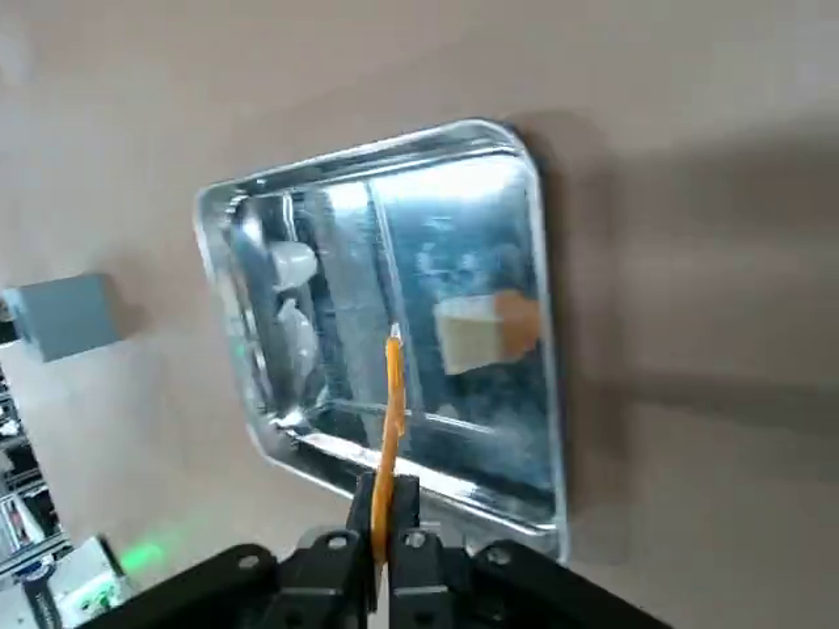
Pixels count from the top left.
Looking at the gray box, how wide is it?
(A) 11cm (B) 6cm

A

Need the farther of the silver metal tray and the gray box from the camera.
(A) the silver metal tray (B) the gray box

B

